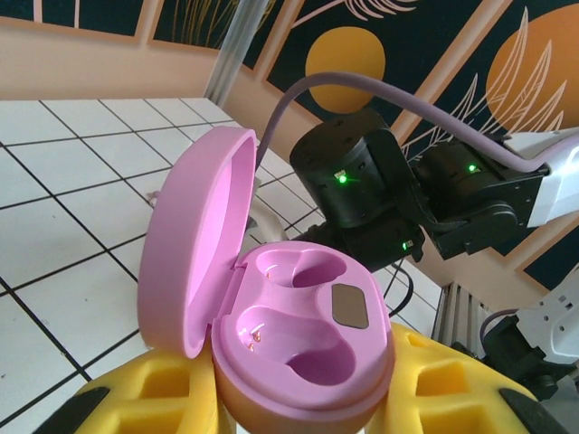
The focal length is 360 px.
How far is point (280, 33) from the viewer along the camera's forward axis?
31.63 inches

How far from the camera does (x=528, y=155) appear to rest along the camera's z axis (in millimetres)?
258

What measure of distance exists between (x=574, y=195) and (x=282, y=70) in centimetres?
69.1

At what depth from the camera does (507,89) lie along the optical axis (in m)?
0.65

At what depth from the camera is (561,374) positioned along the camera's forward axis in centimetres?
42.9

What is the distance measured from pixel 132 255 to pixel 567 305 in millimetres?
500

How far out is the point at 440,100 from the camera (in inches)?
27.66

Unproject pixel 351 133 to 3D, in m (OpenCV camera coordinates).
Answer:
(0.042, -0.057, 0.237)

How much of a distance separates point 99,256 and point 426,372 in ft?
1.32

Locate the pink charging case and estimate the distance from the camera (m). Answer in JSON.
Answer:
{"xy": [298, 348], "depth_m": 0.079}

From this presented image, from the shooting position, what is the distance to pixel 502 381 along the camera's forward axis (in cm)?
6.4

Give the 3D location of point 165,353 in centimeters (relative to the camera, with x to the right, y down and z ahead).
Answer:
(-2.5, 2.7, 7.1)

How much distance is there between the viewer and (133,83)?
689 mm

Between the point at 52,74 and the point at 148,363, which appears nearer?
the point at 148,363

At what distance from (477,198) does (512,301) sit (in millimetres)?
641

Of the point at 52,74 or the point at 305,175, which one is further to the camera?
the point at 52,74

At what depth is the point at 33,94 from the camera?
0.55m

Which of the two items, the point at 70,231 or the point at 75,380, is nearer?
the point at 75,380
